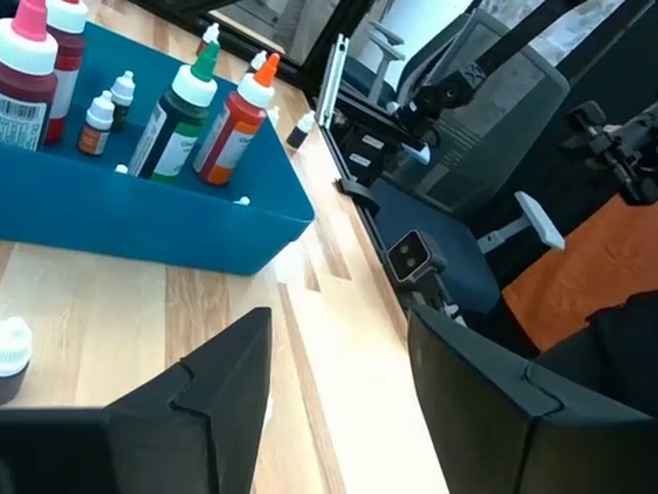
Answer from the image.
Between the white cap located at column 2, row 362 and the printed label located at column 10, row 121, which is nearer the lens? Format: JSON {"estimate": "white cap"}
